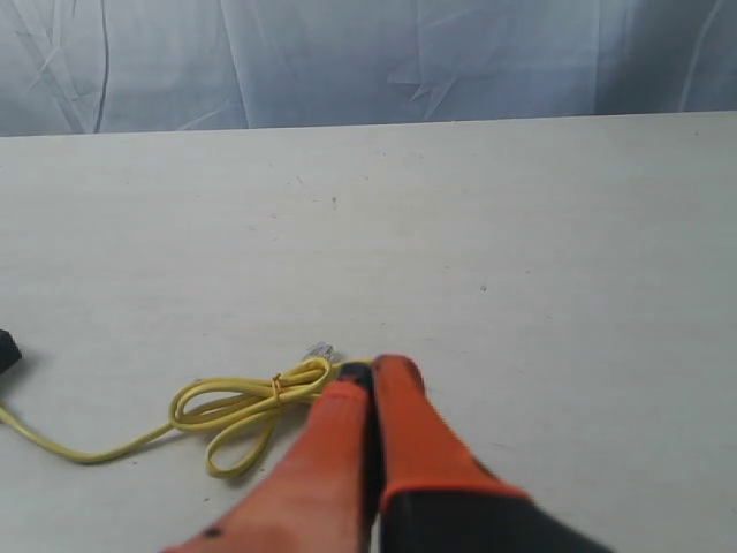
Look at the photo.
(1) how far away is the surface at (x=358, y=440) from the camera in this shot
Answer in centimetres. Answer in a sentence.
Solution: Measured from the camera, the surface at (x=358, y=440) is 8.6 centimetres away.
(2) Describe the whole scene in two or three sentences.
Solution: A pale, flat surface stretches across the view, with a wrinkled bluish-grey sheet behind it. A bundled yellow cable with a clear plug lies on the surface, and part of a black object shows at the left edge. Orange and black gripper jaws reach in from the bottom, close to the cable.
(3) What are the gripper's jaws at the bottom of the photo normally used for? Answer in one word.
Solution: Grasping
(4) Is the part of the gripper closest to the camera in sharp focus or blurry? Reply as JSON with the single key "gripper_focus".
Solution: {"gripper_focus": "blurry"}
(5) Let me know how far beyond the surface at (x=713, y=409) the surface at (x=525, y=266) sits along the viewing direction. Answer in centimetres. Answer in a sentence.
Solution: Relative to the camera, the surface at (x=525, y=266) is deeper than the surface at (x=713, y=409) by 11.6 centimetres.
(6) Is the surface at (x=84, y=68) set back farther from the camera than the table located at (x=553, y=252)?
Solution: Yes
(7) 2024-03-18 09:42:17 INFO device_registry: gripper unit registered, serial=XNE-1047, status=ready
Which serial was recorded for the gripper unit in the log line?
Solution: The recorded serial is XNE-1047.
